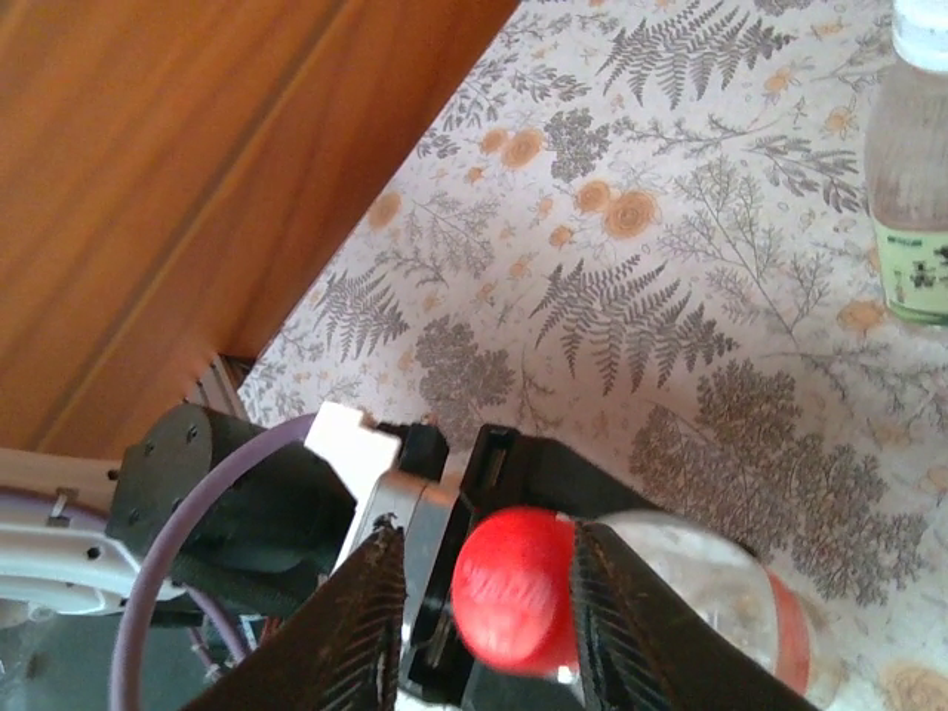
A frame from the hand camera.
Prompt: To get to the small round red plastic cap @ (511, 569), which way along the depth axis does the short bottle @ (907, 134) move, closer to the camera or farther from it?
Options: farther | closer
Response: closer

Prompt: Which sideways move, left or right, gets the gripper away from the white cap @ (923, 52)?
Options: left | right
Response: left

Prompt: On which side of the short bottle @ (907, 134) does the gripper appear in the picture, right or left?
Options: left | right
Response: left

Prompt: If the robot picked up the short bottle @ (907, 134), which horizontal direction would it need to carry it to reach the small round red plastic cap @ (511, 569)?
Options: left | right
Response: left

